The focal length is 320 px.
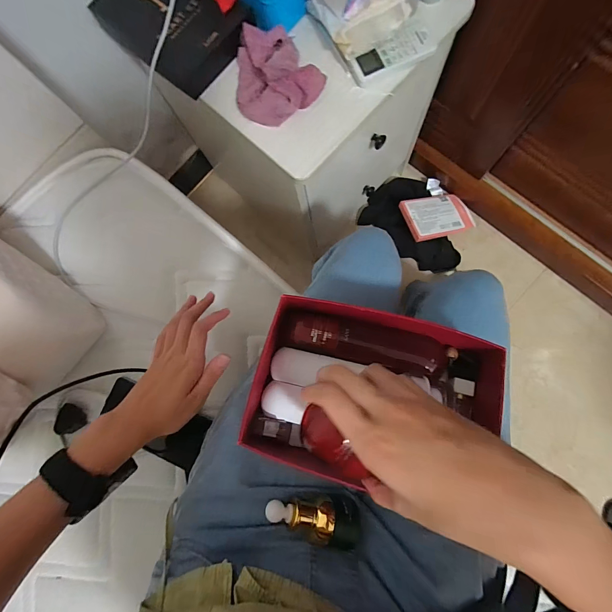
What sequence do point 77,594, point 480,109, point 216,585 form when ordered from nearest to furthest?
point 216,585
point 77,594
point 480,109

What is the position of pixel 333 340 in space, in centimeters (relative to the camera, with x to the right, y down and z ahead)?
(2.7, 3.4, 32.2)

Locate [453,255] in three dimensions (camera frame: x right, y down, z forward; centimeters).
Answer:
(41.5, -14.3, 90.0)

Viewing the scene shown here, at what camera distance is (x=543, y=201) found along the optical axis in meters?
0.82

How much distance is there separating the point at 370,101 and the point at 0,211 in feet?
2.04

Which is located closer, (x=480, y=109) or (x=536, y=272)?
(x=480, y=109)

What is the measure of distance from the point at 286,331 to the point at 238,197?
2.680 feet

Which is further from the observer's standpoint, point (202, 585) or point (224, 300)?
point (224, 300)

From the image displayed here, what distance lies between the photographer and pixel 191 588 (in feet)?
0.93

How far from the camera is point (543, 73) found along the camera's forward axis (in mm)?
576

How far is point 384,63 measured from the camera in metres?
0.48

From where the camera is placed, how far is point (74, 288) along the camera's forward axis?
482 millimetres

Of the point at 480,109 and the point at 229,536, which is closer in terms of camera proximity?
the point at 229,536

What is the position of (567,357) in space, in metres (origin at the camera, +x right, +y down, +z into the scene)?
(0.701, 0.139, 0.862)

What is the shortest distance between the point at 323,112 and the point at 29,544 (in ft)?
1.96

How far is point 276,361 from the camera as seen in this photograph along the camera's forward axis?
0.34 meters

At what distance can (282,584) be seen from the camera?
0.28m

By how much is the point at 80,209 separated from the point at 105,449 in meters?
0.39

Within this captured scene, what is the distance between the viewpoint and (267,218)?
3.487 ft

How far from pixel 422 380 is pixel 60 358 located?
464 millimetres

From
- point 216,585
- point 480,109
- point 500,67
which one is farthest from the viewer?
point 480,109

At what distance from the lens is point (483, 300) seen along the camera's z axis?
0.38 meters

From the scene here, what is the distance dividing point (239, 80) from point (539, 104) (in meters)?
0.57
